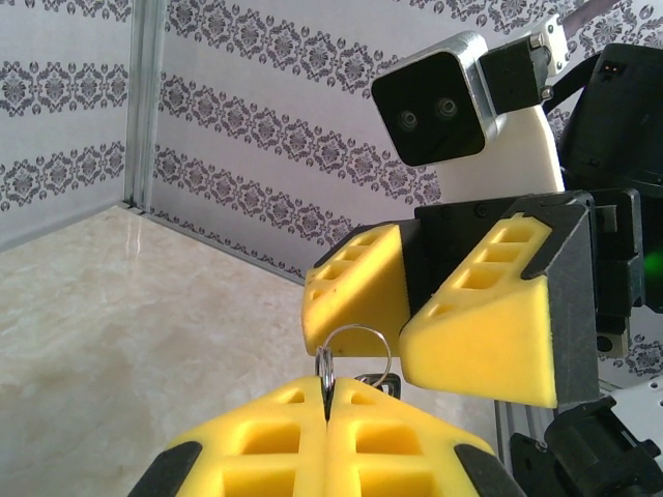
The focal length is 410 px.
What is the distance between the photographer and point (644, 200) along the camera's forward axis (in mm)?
188

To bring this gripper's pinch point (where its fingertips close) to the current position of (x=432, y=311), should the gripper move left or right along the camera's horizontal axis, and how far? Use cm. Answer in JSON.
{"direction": "right", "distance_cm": 2.8}

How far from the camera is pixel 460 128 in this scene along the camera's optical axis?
158 mm

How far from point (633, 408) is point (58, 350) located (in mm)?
577

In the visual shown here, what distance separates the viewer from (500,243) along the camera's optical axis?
122 millimetres

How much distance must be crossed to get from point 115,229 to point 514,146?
0.67 m

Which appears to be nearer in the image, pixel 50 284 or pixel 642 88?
pixel 642 88

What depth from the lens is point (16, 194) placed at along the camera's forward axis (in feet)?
1.92

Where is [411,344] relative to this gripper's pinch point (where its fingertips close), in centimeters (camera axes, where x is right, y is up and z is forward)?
(2.1, 1.1, 1.0)

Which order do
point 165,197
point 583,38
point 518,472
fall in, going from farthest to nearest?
point 165,197, point 583,38, point 518,472

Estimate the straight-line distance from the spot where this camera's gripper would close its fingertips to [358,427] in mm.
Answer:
24

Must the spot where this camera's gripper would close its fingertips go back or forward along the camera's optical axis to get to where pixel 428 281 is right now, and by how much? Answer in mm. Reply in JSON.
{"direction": "forward", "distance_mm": 87}

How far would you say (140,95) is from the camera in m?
0.72

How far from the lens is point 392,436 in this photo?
0.238 ft

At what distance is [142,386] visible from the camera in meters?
0.44

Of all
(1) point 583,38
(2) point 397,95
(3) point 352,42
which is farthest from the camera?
(3) point 352,42

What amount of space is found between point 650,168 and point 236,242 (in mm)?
702

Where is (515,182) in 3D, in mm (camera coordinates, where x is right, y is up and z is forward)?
(78, 28, 166)

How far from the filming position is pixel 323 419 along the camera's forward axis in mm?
71

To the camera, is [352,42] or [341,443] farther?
[352,42]

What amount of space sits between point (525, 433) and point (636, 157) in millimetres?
468

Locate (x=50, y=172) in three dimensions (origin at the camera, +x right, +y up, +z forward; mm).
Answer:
(-426, 123, 625)

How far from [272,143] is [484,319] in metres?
0.65

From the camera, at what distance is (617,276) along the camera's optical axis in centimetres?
13.6

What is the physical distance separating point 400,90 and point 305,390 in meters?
0.13

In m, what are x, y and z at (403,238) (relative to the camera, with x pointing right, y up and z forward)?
(0.033, 0.005, 0.169)

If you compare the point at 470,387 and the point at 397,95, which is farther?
the point at 397,95
